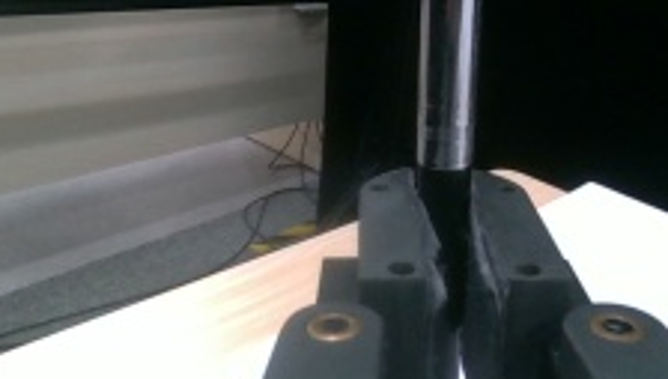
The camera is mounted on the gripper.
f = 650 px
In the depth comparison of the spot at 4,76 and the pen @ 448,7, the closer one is the pen @ 448,7.
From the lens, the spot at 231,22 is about 5.4ft away.
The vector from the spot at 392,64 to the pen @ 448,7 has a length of 4.7ft.
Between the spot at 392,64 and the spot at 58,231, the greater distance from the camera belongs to the spot at 58,231.
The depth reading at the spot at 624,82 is 4.2ft.
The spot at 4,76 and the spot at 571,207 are 3.7ft apart.
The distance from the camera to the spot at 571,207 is 2.0ft.
